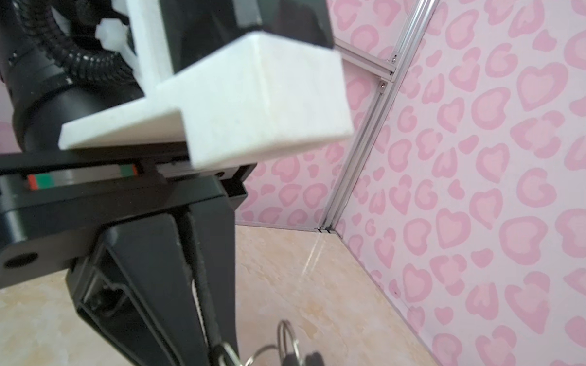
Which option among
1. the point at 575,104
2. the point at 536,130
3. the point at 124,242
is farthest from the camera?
the point at 536,130

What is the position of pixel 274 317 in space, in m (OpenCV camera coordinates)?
(-0.028, 0.197, 0.512)

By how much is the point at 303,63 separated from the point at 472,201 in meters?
0.613

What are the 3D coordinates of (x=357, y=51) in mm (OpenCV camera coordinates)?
(136, -259, 690)

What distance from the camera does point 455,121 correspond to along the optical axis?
2.090ft

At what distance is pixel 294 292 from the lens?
1.903ft

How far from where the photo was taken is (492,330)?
52.4cm

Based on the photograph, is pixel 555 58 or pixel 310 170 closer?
pixel 555 58

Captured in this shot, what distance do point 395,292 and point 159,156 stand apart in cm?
67.4

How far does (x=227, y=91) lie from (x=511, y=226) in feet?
1.956

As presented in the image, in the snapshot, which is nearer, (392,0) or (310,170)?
(392,0)

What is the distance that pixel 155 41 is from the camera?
3.02 inches

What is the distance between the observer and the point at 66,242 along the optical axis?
0.098m

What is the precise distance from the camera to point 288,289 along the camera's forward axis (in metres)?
0.582

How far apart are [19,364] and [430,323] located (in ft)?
2.019

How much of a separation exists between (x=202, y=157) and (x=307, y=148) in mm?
23

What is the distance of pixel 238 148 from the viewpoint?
0.066 metres

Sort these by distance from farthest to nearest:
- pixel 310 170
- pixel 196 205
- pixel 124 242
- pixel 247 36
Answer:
pixel 310 170
pixel 196 205
pixel 124 242
pixel 247 36

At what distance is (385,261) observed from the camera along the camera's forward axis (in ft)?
2.400

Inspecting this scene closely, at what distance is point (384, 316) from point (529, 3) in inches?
22.67

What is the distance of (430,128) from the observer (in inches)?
27.02

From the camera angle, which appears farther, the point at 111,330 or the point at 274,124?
the point at 111,330

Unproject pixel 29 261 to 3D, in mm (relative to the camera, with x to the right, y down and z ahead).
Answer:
(-79, 22, 99)
